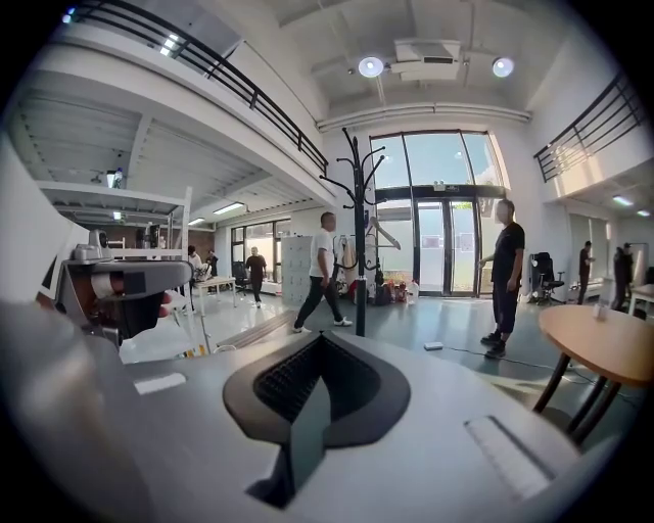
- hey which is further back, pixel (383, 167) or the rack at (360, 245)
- Pixel (383, 167)
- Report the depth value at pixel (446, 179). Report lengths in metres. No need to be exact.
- 2.93 metres
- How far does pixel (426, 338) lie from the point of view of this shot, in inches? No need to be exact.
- 64 inches
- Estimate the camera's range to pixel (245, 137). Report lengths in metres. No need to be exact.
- 1.36 metres
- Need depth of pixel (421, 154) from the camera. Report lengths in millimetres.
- 3126 millimetres
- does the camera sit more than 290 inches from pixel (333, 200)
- No
